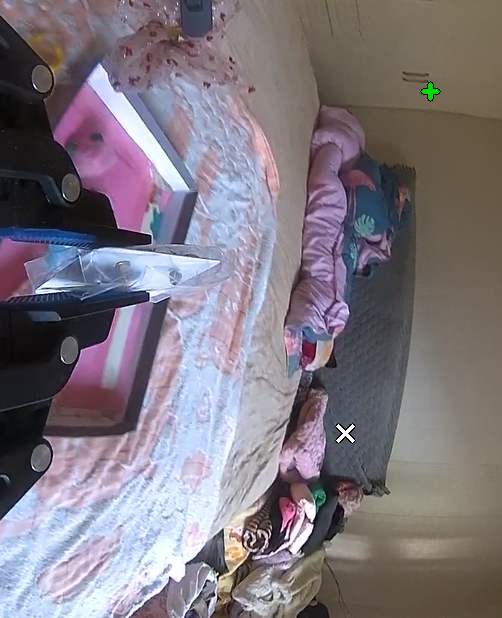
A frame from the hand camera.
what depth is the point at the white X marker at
1.93 meters.
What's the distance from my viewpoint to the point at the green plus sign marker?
2.19 meters.
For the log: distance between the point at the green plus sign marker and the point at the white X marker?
2.62 meters.
